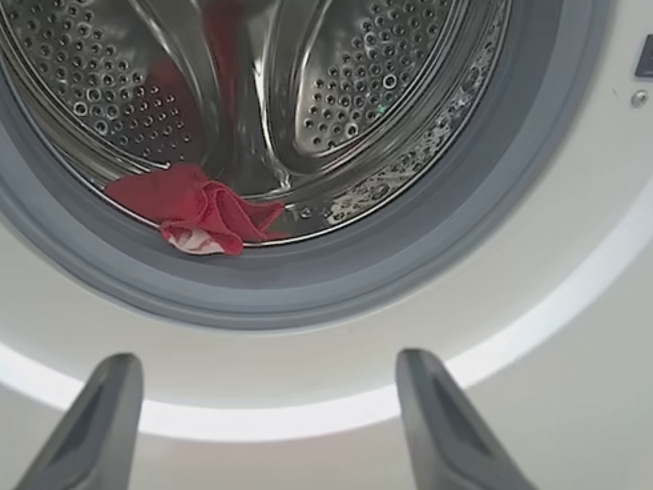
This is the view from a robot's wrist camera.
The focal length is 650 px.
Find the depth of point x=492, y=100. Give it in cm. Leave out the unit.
35.0
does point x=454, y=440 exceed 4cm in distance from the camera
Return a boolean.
True
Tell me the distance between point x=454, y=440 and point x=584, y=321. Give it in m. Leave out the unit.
0.322
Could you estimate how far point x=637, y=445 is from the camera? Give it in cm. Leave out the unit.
44.7
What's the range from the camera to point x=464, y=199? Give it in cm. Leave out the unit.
34.4
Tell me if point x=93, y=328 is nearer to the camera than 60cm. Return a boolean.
True
